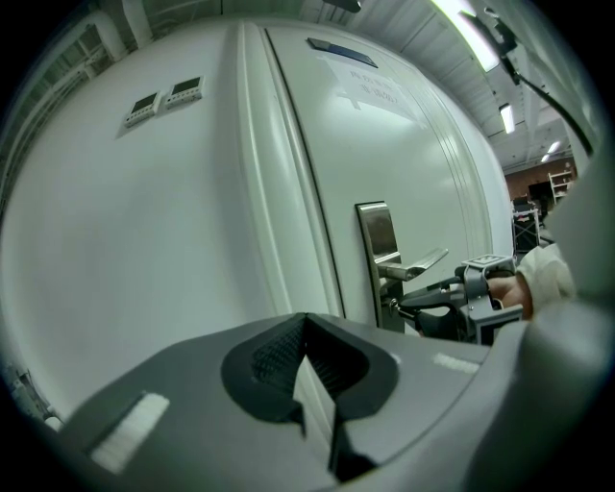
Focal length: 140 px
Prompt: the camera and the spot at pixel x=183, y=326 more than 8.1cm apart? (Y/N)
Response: Y

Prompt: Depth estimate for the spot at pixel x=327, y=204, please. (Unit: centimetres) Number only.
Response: 22.3

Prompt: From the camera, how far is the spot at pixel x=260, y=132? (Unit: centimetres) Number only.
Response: 18.7

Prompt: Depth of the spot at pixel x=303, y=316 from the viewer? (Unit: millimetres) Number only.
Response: 100

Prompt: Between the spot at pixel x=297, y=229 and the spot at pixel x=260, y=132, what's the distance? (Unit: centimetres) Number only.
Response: 16.6

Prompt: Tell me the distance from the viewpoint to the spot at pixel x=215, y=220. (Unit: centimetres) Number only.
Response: 18.5

